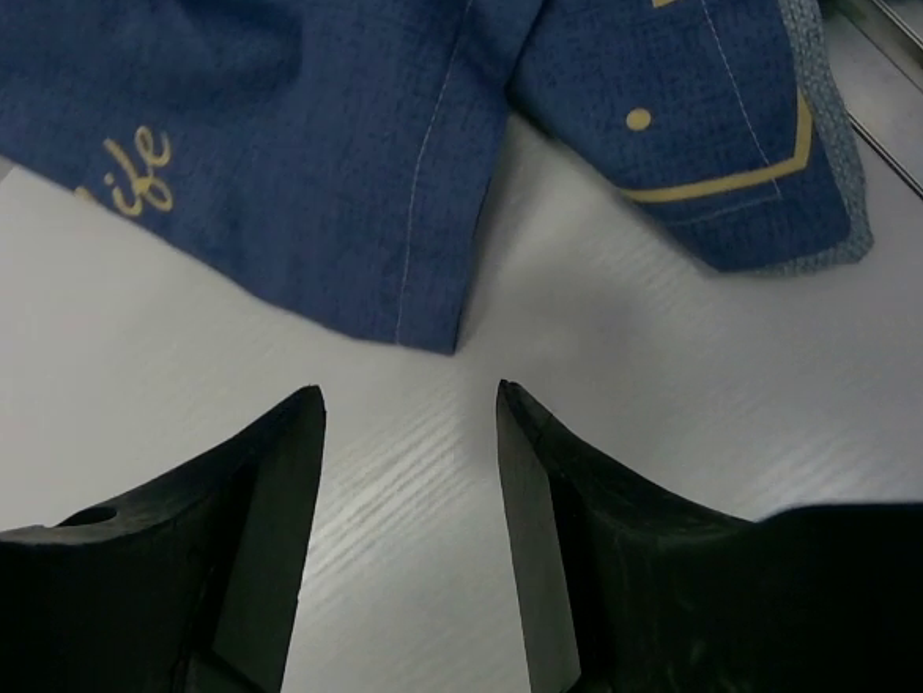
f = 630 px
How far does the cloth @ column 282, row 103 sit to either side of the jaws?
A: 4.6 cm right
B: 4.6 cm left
B
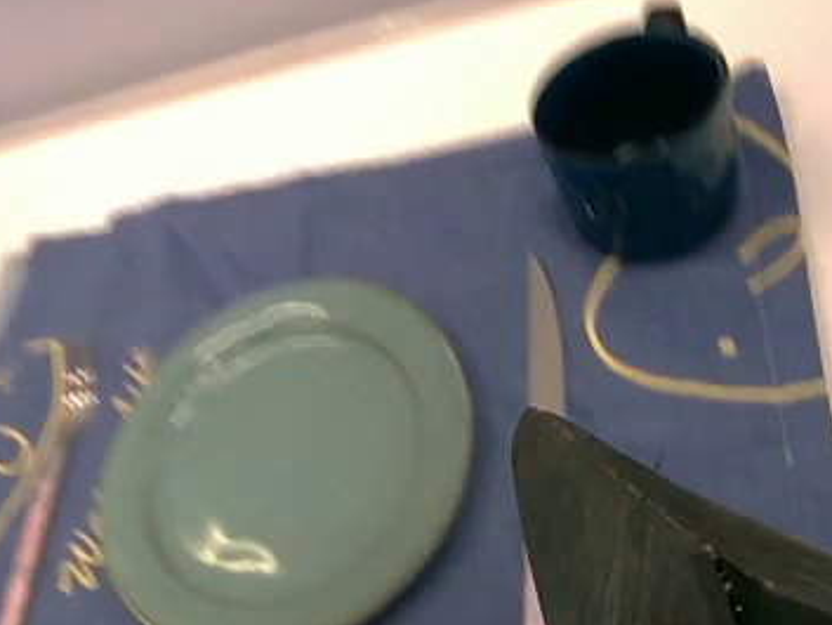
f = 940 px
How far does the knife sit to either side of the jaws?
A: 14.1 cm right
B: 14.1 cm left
A
